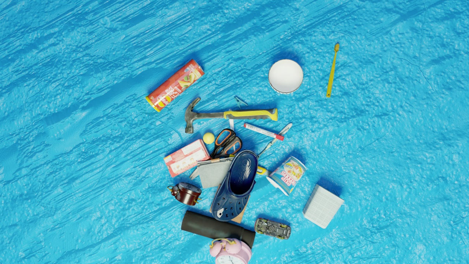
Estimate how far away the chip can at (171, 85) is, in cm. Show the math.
Opposite edges: (151, 105), (199, 65)
Physical size across the view: about 21.9 cm
Size in the image = sqrt((199 - 151)^2 + (105 - 65)^2) = 62 px
Focal length: about 340 px
Depth = focal length * physical size / size in the image = 340 * 21.9 / 62 = 120.1 cm
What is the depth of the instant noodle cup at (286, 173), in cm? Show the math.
Opposite edges: (297, 159), (276, 187)
Physical size across the view: about 11.8 cm
Size in the image = sqrt((297 - 276)^2 + (187 - 159)^2) = 35 px
Depth = focal length * physical size / size in the image = 340 * 11.8 / 35 = 114.6 cm
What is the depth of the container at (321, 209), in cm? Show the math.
Opposite edges: (330, 192), (312, 222)
Physical size across the view: about 11.4 cm
Size in the image = sqrt((330 - 312)^2 + (222 - 192)^2) = 35 px
Depth = focal length * physical size / size in the image = 340 * 11.4 / 35 = 110.7 cm
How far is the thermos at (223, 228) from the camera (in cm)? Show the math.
Opposite edges: (182, 219), (254, 240)
Physical size across the view: about 24.8 cm
Size in the image = sqrt((254 - 182)^2 + (240 - 219)^2) = 75 px
Depth = focal length * physical size / size in the image = 340 * 24.8 / 75 = 112.4 cm
